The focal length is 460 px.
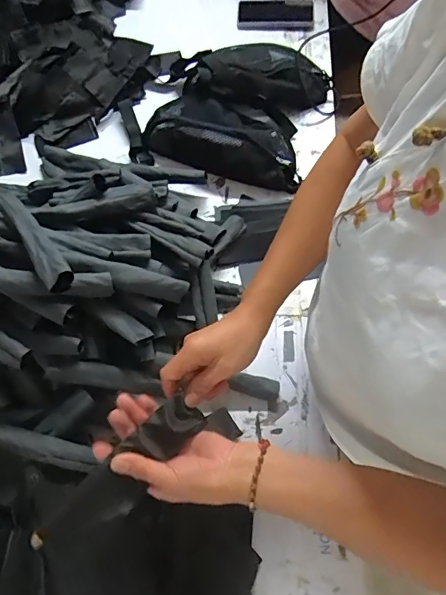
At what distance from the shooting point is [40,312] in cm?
57.0

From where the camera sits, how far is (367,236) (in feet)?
1.030

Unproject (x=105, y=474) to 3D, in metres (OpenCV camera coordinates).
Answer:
(-0.116, 0.175, 0.449)

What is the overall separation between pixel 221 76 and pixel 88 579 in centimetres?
85.6

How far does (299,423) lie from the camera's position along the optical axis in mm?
673

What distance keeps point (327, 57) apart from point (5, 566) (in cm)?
105.7

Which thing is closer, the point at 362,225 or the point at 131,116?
the point at 362,225

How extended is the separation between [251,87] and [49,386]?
665 millimetres

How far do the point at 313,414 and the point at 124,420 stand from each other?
1.029 ft

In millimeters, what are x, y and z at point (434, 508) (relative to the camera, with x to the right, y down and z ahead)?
(173, 172, 371)

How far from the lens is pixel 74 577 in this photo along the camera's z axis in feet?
1.750

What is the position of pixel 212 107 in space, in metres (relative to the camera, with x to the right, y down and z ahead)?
(-0.020, -0.366, 0.878)

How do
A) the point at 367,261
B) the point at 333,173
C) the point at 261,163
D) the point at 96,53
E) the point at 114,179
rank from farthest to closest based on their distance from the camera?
the point at 96,53
the point at 261,163
the point at 114,179
the point at 333,173
the point at 367,261

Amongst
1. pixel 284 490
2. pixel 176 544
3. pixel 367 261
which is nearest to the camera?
pixel 367 261

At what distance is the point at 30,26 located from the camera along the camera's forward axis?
92.2cm

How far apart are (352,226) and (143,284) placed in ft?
1.214

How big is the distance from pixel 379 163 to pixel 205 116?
629mm

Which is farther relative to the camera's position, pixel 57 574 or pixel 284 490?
pixel 57 574

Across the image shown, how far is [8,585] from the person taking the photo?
51.3cm

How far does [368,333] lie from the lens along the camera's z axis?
12.40 inches

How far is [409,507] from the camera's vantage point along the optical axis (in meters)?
0.377

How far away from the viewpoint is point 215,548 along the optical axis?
1.929 feet

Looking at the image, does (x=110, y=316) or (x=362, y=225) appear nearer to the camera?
(x=362, y=225)
